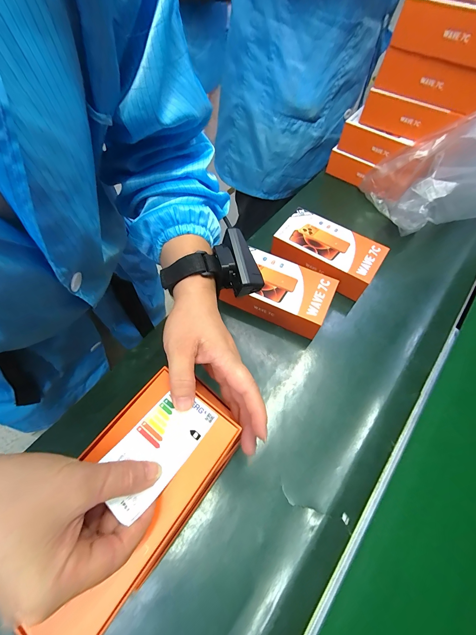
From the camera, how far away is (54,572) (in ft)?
0.43

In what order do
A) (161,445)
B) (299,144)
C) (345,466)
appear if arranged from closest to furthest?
(161,445)
(345,466)
(299,144)

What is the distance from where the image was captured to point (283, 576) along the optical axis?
0.31 m

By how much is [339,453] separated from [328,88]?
0.74 m

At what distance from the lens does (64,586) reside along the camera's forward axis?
0.14 metres

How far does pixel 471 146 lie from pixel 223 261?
0.61 meters

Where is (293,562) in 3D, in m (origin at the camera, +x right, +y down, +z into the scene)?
(0.064, 0.284, 0.312)

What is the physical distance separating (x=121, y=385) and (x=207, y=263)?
263mm

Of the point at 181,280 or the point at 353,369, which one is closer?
the point at 181,280

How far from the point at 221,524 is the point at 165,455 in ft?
0.65

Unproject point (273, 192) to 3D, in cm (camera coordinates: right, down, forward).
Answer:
(10.2, -35.8, 77.2)

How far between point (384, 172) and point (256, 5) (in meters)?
0.41

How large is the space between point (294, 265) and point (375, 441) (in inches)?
11.14

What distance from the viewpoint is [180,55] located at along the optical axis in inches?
8.26

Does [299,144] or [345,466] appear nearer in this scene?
[345,466]

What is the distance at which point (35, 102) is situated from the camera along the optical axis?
0.15 metres

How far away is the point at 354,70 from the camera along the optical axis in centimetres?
59.0

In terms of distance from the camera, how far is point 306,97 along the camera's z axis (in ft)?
1.95

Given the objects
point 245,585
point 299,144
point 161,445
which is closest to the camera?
point 161,445

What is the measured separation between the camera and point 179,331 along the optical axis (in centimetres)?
23.7

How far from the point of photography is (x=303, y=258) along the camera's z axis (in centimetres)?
46.8

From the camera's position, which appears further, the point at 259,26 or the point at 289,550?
the point at 259,26

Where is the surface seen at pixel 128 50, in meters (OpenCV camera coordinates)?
(-0.076, -0.186, 0.187)
